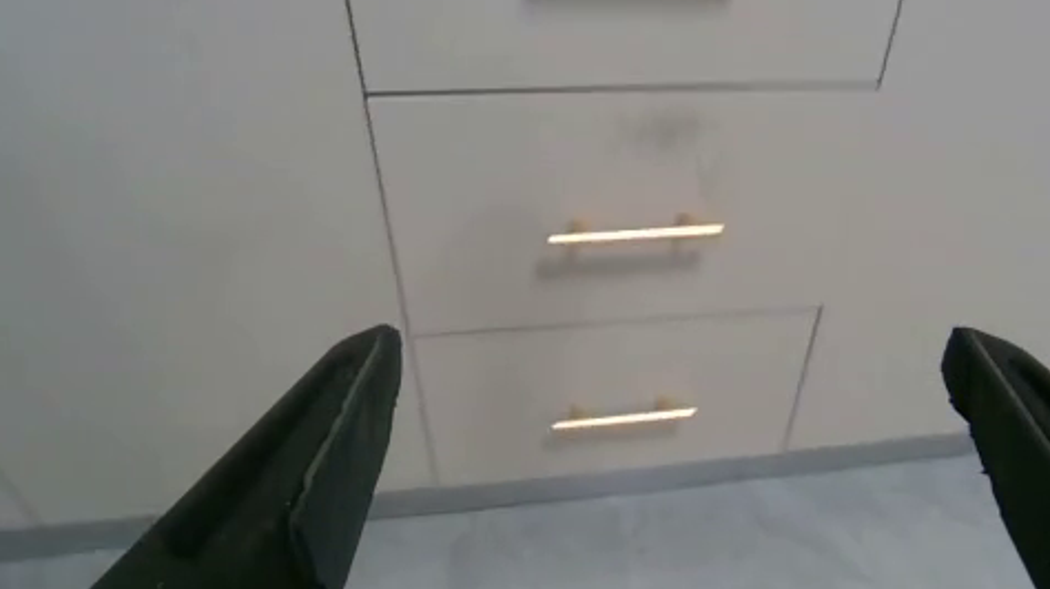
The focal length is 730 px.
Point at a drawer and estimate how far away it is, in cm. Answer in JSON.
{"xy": [466, 27], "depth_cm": 51.5}
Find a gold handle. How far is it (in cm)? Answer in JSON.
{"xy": [667, 410], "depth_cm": 80.8}
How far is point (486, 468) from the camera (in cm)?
82.6
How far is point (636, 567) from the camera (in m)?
0.866
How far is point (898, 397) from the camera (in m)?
0.886
